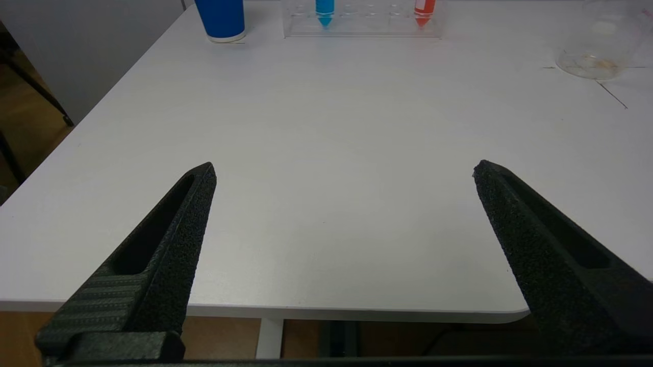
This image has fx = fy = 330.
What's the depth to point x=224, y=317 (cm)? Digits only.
27.2
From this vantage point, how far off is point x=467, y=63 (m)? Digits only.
0.460
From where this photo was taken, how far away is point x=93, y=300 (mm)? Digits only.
68
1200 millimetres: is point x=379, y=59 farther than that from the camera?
nope
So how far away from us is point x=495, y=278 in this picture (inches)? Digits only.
10.0
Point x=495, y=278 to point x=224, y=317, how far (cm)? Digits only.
21.9
